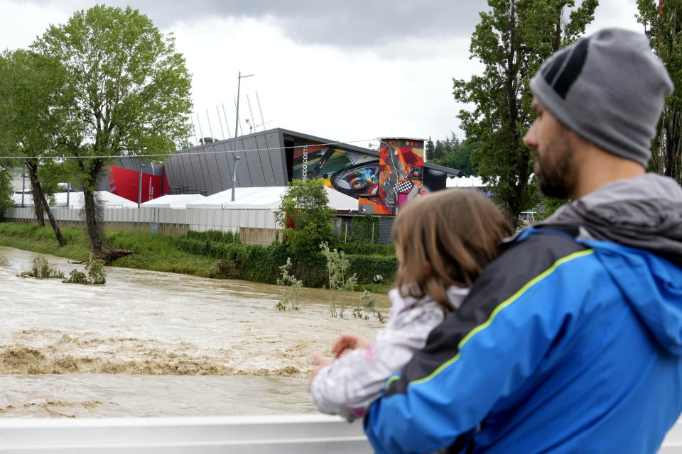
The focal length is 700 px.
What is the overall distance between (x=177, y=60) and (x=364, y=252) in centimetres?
1343

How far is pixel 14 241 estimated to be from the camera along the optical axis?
47531mm

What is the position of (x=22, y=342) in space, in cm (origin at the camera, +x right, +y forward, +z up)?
(-540, 1188, -196)

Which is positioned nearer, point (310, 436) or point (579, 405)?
point (579, 405)

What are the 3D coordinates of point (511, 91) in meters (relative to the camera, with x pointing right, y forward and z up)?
(5.99, 24.64, 4.79)

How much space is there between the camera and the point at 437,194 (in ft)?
3.91

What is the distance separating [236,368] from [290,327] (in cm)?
469

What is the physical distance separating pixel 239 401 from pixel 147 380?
173cm

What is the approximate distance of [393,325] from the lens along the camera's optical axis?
3.79ft

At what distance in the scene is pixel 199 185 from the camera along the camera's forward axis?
60.6 m

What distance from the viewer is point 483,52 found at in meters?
25.3

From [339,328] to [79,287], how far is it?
10.0 meters

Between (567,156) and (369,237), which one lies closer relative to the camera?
(567,156)

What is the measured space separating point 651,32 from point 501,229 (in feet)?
64.1

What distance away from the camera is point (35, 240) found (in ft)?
151

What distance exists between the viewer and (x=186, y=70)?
34.0 meters

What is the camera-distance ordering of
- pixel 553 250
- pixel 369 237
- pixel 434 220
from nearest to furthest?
pixel 553 250, pixel 434 220, pixel 369 237

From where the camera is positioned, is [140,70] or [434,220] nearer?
[434,220]

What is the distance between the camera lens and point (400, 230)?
3.92 feet

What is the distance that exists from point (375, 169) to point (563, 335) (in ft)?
172

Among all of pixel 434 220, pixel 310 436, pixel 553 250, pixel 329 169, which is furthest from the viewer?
pixel 329 169

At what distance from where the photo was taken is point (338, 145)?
5088 cm

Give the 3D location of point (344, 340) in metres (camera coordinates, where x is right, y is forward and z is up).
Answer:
(0.01, 1.38, -0.23)
